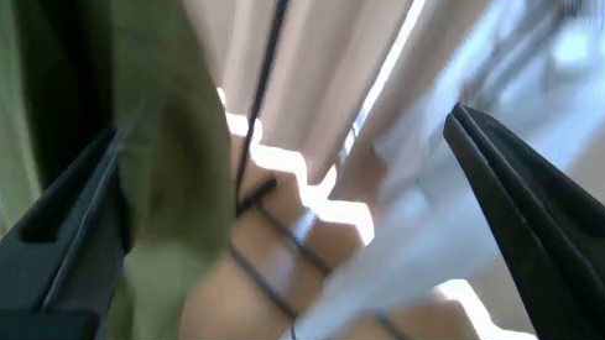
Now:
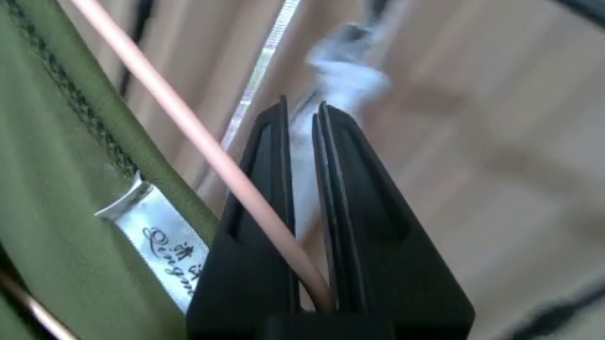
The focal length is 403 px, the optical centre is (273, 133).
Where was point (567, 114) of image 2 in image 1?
out of view
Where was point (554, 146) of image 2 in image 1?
out of view
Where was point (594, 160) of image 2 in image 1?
out of view
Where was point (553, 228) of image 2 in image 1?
out of view
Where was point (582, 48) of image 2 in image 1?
out of view
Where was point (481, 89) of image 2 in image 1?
out of view
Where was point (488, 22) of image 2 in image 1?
out of view
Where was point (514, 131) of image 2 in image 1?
out of view
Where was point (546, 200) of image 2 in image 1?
out of view
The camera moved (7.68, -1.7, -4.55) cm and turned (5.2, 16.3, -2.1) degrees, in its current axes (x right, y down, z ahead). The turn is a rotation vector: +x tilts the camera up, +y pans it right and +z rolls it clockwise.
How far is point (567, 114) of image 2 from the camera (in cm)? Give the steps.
In image 1: out of view, so can't triangulate
Depth ≈ 58.6 cm
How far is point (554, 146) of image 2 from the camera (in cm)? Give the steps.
In image 1: out of view, so can't triangulate
Depth ≈ 61.5 cm
